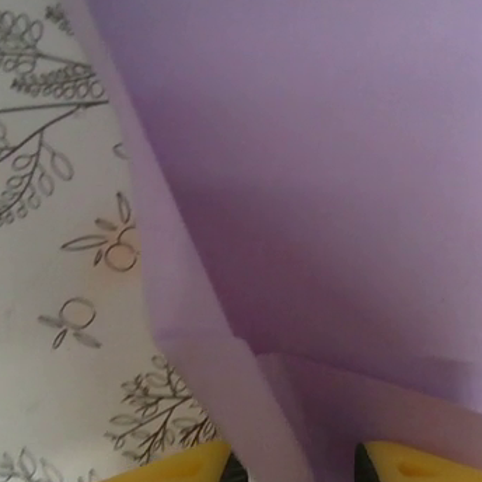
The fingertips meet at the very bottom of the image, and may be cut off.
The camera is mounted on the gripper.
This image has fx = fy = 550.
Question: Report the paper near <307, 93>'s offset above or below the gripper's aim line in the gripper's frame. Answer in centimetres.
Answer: 5.8 up

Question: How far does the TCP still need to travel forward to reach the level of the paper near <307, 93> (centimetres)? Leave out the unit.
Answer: 2.8

